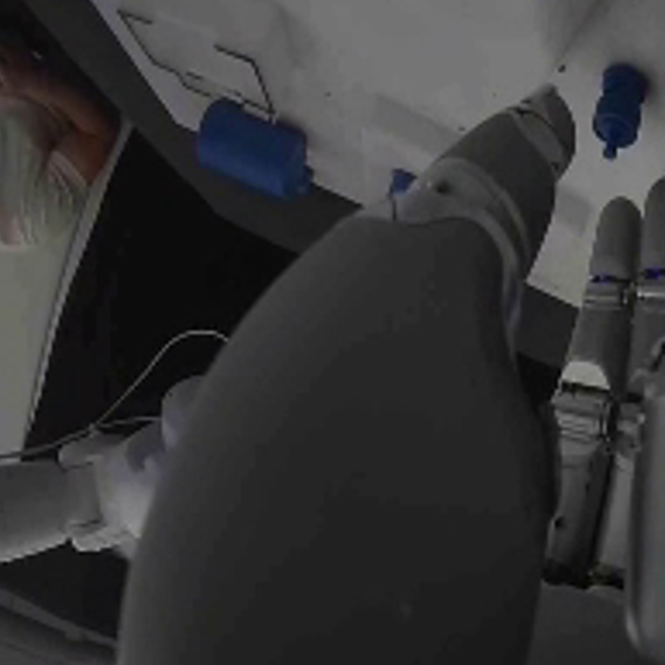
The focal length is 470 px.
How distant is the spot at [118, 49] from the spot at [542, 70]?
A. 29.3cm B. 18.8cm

A.

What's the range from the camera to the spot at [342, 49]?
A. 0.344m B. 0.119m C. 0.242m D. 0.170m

D.

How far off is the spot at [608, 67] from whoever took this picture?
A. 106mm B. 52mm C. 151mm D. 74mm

A.

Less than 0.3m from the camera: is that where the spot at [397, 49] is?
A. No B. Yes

B.

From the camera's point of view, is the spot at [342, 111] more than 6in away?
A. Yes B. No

A.

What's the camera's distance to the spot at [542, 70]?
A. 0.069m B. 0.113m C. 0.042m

B.

